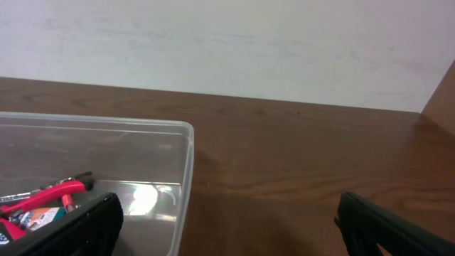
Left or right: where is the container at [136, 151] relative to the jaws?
left

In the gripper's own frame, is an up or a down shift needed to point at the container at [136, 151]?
down

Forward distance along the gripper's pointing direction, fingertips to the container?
approximately 18.5 centimeters

